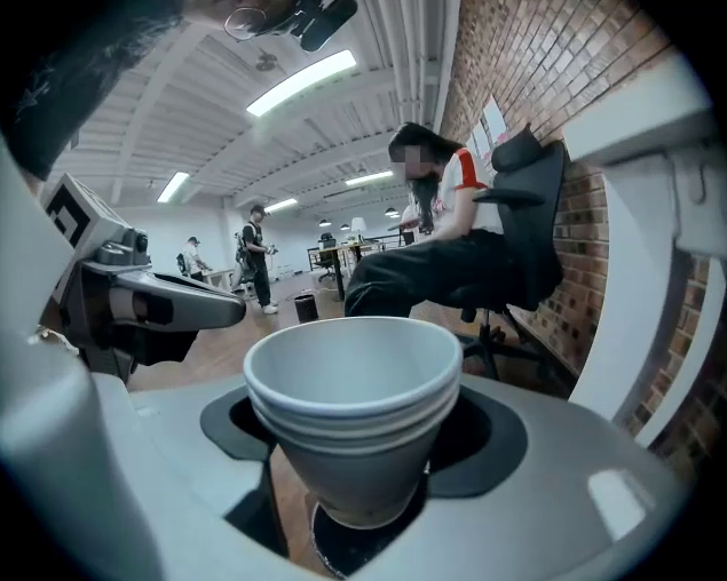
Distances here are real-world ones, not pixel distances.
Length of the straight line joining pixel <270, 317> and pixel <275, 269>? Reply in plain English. Taking depth into account, pixel <270, 317> and pixel <275, 269> are 312.1 centimeters apart.
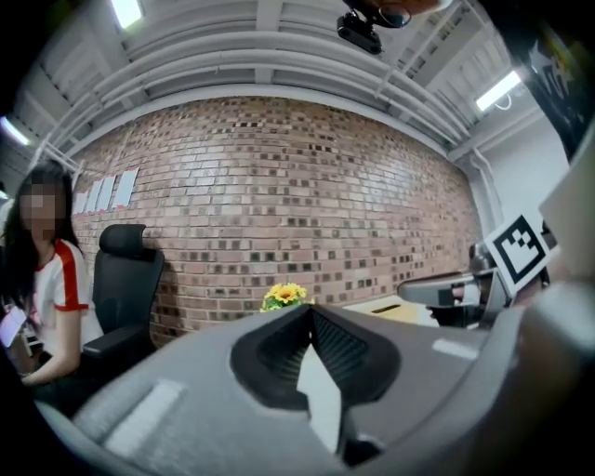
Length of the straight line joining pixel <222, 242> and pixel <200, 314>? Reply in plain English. Taking depth into account, pixel <222, 242> and pixel <200, 314> are 38.1 centimeters apart.
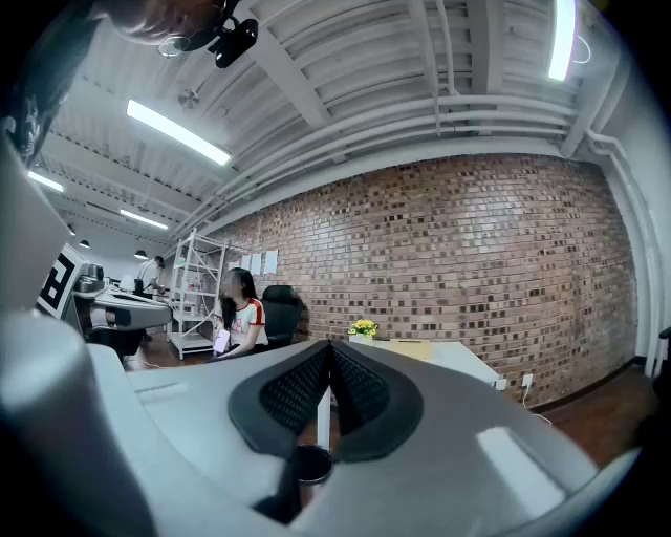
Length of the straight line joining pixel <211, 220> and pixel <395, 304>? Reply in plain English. Taking depth into account, pixel <211, 220> and pixel <395, 304> are 386.9 centimeters apart.
